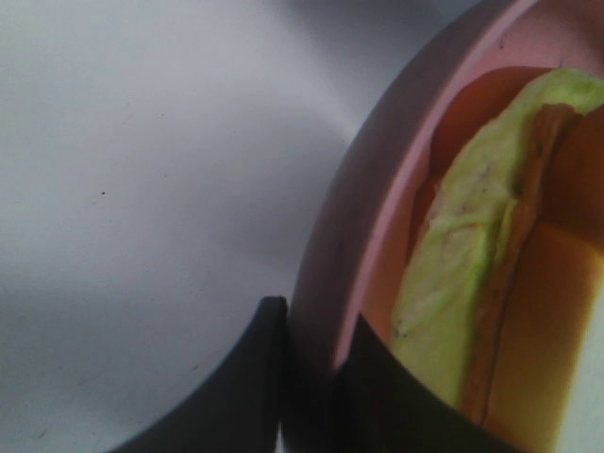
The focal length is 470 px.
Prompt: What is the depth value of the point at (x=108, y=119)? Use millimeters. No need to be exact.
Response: 219mm

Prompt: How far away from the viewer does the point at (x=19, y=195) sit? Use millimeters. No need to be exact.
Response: 204mm

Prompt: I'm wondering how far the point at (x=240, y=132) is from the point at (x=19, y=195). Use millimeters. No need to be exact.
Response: 112mm

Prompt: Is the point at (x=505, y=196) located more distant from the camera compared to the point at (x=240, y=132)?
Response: No

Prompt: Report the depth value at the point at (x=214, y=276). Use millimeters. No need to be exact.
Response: 276mm

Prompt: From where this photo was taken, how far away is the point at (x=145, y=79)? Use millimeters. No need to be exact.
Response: 226mm

